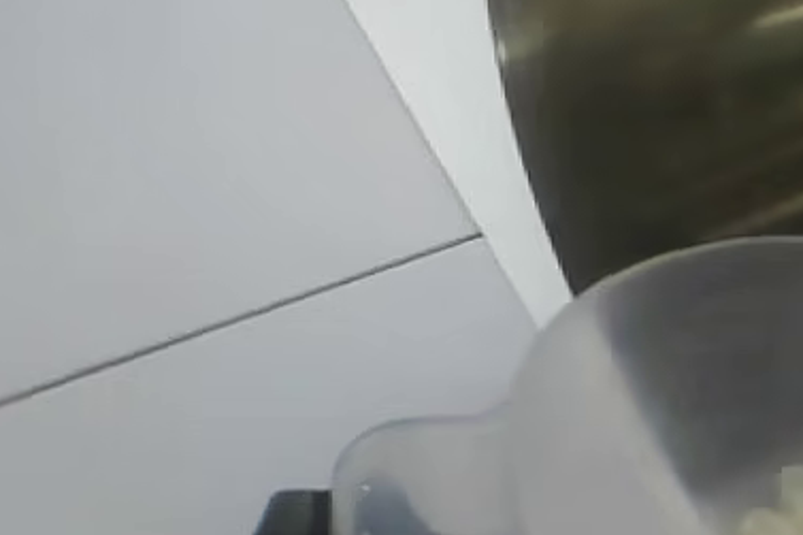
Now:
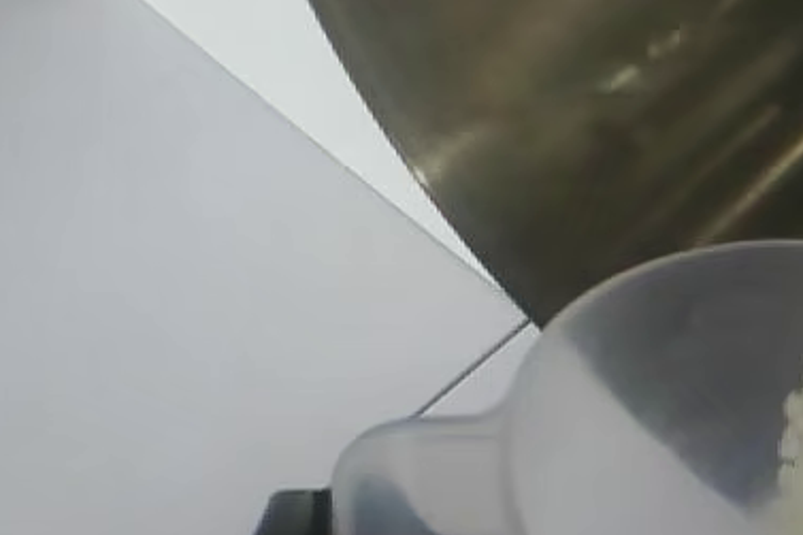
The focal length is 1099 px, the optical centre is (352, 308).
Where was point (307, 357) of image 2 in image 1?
[246, 190]
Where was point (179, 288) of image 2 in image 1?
[144, 74]
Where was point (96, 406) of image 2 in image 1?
[21, 155]
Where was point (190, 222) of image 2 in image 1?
[177, 13]
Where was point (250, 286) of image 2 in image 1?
[214, 100]
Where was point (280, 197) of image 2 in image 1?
[275, 24]
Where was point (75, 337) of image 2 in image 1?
[22, 80]
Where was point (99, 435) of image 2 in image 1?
[13, 185]
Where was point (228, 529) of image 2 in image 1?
[111, 324]
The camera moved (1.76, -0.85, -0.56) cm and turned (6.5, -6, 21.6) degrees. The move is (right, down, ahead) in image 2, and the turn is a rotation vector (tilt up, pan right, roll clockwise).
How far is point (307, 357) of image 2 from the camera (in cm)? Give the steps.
In image 1: (246, 190)
Lens distortion: small
Corrected for the turn = (246, 190) rotated by (-6.5, 6, -21.6) degrees = (347, 338)
Parallax in x = 347 - 307 = 40 px
Pixels from centre = 347 - 352 = -5 px
Depth = (focal length * move right - pixels from centre * move ahead) / parallax = (1099 * 1.76 - (-5) * (-0.56)) / 40 = (1934.24 - 2.8) / 40 = 1931.44 / 40 = 48.3 cm
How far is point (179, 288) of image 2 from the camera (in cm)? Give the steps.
In image 1: (144, 74)
Lens distortion: small
Corrected for the turn = (144, 74) rotated by (-6.5, 6, -21.6) degrees = (215, 270)
Parallax in x = 215 - 179 = 36 px
Pixels from centre = 215 - 352 = -137 px
Depth = (focal length * move right - pixels from centre * move ahead) / parallax = (1099 * 1.76 - (-137) * (-0.56)) / 36 = (1934.24 - 76.72) / 36 = 1857.52 / 36 = 51.6 cm
